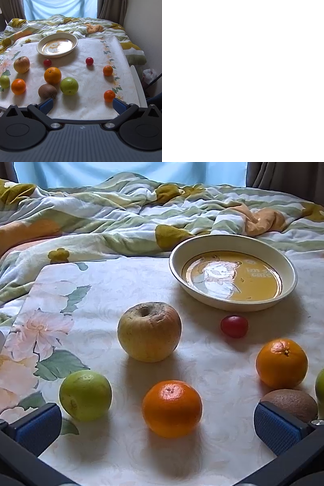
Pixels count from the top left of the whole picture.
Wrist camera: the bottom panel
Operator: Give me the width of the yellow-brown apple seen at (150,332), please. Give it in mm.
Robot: roughly 69 mm
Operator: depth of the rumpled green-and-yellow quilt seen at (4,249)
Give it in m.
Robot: Roughly 0.88 m from the viewpoint.
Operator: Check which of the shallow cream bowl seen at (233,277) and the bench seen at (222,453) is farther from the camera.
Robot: The shallow cream bowl, it's more distant.
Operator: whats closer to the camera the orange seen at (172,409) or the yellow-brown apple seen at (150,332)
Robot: I'd say the orange.
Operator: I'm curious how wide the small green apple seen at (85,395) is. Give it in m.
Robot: The small green apple seen at (85,395): about 0.05 m.
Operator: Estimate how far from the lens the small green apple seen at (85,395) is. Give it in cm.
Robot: It's about 27 cm away.
